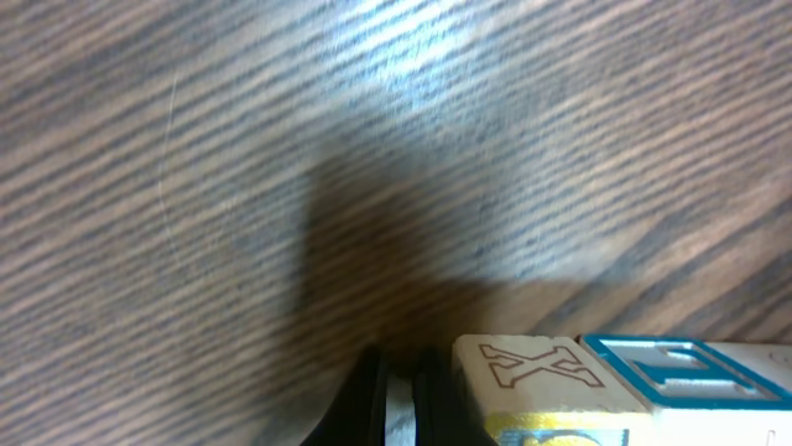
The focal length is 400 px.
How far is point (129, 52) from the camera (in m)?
0.084
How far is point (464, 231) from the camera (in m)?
0.091
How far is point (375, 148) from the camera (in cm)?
8.8
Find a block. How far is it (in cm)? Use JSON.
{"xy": [548, 398], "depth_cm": 7.4}
